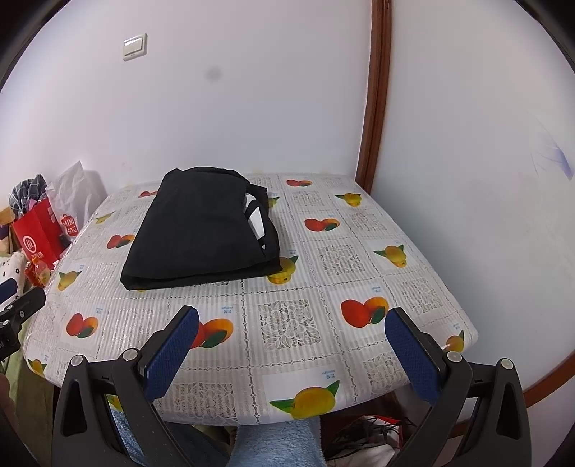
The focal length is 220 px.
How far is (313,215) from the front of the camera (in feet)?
1.801

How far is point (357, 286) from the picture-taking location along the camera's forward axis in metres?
0.373

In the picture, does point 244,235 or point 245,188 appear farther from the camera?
point 245,188

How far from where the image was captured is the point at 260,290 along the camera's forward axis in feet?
1.164

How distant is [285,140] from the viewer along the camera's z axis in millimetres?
704

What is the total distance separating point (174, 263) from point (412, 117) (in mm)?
689

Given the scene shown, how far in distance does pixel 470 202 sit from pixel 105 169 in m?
1.093

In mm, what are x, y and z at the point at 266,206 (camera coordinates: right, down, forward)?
(-59, -93, 551)

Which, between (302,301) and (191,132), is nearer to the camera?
(302,301)

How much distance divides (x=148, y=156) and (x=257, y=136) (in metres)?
0.388

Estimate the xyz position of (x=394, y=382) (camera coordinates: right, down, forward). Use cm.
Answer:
(14.6, 19.1, 23.9)

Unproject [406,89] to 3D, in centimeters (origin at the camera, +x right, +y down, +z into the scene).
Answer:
(34.3, -45.3, 47.0)

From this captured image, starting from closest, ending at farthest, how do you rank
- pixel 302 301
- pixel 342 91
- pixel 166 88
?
pixel 302 301
pixel 166 88
pixel 342 91

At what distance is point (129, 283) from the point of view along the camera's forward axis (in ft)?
1.039

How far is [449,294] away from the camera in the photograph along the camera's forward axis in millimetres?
356

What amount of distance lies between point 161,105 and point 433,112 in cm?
78.8

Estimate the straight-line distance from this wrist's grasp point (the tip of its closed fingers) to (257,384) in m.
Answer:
0.181

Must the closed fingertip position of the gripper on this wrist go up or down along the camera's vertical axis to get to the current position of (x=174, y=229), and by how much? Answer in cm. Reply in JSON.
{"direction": "up", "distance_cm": 6.5}

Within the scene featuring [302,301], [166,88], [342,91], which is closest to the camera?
[302,301]

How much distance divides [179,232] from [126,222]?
0.736 ft

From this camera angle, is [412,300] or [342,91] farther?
[342,91]

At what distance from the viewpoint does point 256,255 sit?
0.357 m

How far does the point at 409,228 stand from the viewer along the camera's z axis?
60.0 cm

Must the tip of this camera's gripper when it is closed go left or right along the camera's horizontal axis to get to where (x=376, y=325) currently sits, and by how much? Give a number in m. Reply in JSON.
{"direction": "right", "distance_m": 0.134}

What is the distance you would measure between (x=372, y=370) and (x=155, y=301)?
1.170 feet

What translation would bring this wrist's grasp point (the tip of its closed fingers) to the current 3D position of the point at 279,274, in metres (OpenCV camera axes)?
(-0.018, 0.018, 0.260)

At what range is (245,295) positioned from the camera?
34.5 cm
